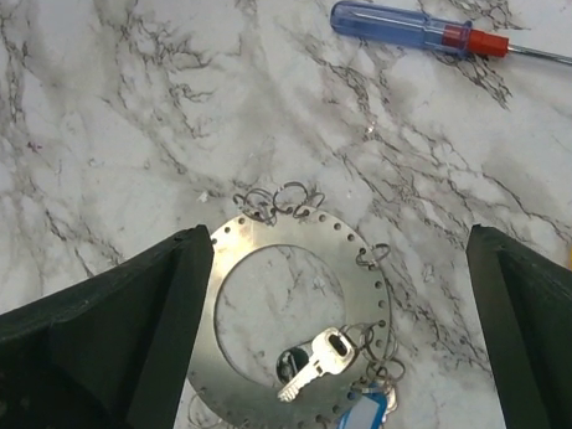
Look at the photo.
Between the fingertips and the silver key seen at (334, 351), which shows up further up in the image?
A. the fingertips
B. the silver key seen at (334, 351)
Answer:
A
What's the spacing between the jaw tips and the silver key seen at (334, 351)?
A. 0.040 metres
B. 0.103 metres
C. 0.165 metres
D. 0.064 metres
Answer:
C
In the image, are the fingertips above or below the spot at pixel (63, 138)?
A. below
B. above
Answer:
A
